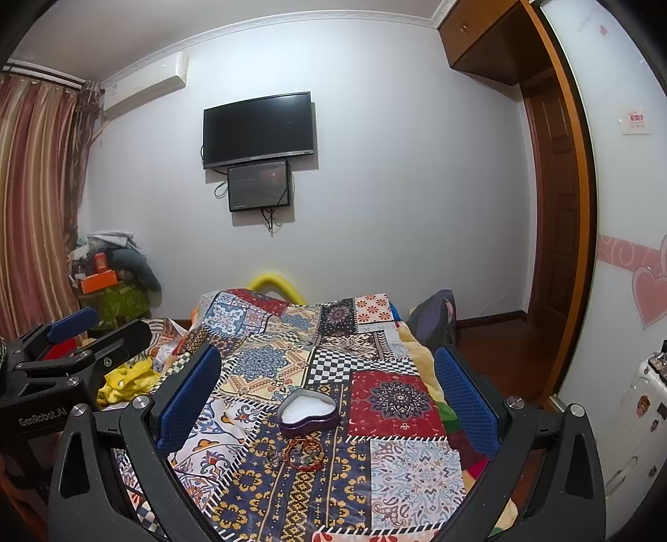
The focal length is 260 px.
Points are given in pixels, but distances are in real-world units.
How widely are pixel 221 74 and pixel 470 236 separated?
7.051 ft

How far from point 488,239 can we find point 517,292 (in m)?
0.588

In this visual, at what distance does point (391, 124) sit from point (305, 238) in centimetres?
94.7

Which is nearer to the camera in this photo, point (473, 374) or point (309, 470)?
point (473, 374)

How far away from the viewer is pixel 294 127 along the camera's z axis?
54.30 inches

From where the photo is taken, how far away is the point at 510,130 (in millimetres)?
1391

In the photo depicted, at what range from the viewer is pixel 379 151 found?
147.9 centimetres

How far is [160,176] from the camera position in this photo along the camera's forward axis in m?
1.496

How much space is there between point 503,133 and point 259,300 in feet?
6.790

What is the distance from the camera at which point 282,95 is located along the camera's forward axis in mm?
1318

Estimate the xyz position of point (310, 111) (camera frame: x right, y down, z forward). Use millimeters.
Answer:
(-91, -1012, 1351)

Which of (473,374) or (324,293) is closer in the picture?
(473,374)

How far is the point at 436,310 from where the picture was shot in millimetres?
1480

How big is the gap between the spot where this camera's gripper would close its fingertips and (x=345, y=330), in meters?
0.754

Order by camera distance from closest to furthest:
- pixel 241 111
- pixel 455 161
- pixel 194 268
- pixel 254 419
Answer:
pixel 254 419 < pixel 241 111 < pixel 455 161 < pixel 194 268

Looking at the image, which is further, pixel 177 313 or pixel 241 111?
pixel 177 313

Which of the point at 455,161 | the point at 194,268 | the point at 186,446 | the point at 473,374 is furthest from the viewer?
the point at 194,268

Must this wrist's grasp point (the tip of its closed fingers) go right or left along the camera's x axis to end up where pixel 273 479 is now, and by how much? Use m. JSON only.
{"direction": "left", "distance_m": 0.069}

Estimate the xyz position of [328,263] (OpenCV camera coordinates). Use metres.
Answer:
(0.022, -0.081, 1.658)

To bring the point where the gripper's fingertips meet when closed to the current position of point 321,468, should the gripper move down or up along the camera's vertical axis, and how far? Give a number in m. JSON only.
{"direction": "down", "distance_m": 0.226}

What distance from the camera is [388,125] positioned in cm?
143.1

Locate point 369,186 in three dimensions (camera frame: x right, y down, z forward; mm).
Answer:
(278, -558, 1536)

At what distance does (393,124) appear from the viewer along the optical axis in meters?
1.430

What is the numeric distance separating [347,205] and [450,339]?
105.3cm

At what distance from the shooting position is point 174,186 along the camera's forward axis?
152.0 cm

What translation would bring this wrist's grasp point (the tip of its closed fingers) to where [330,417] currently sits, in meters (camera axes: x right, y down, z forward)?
(0.007, 0.182, 0.227)

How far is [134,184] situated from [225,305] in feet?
5.001
